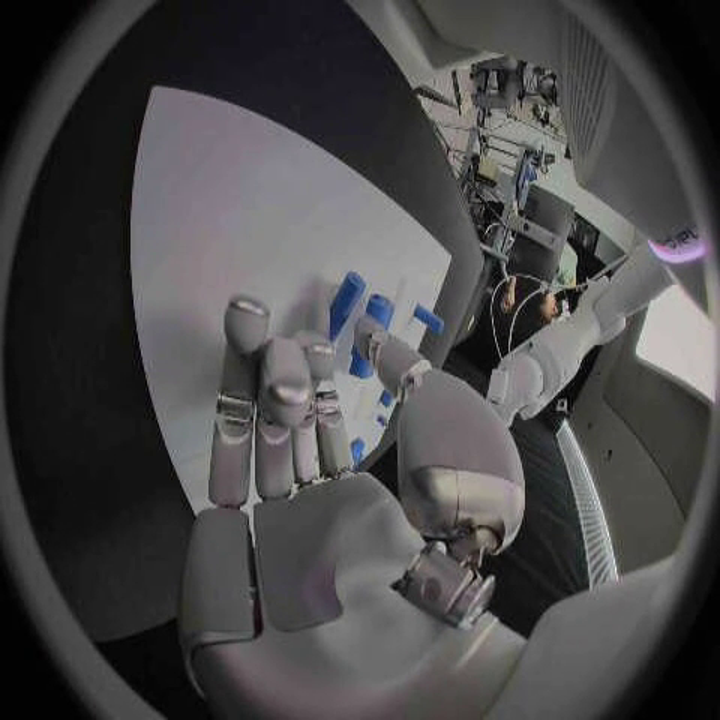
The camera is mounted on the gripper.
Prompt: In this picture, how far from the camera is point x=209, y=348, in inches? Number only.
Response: 3.8

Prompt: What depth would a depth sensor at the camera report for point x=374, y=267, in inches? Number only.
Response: 6.9

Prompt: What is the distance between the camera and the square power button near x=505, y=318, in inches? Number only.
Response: square power button not visible

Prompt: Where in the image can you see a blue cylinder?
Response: x=347, y=305

